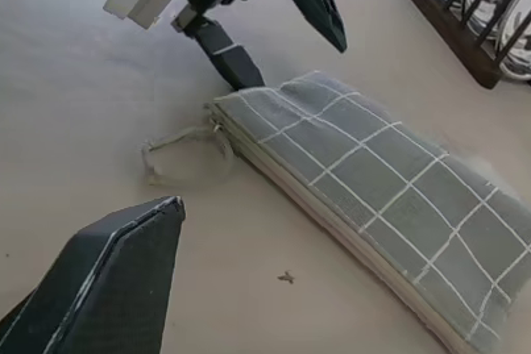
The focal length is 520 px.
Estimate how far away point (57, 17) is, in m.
0.34
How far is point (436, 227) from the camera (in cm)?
32.1
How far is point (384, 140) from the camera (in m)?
0.35
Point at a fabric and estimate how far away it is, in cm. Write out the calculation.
Pixel: (459, 237)
Edge pixels: (281, 87), (518, 292)
Size in pixels = sqrt((518 - 281)**2 + (292 - 87)**2) = 313 px
Actual size ~ 21.3 cm
Distance = focal length * actual size / size in pixels = 520 * 21.3 / 313 = 35.4 cm
